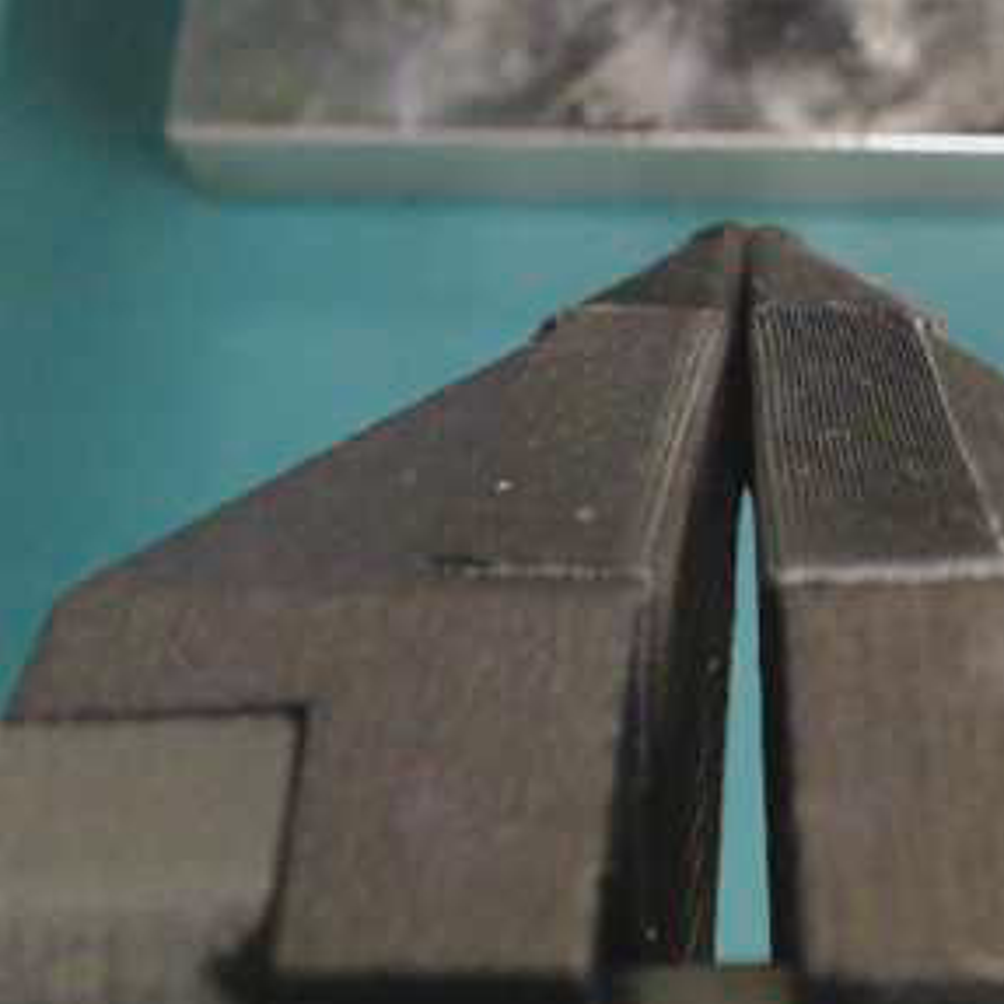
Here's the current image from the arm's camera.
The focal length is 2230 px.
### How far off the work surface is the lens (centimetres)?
It's 31.7 cm up.

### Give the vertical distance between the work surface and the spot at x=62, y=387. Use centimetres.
It's 0.0 cm up.

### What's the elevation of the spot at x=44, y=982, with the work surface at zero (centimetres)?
Its height is 25.4 cm.

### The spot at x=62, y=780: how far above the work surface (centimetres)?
It's 25.2 cm up.

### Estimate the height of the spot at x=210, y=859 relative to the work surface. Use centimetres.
Its height is 25.4 cm.

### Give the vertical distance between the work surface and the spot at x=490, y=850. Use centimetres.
It's 25.3 cm up.

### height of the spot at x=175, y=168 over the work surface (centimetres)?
Its height is 0.0 cm.

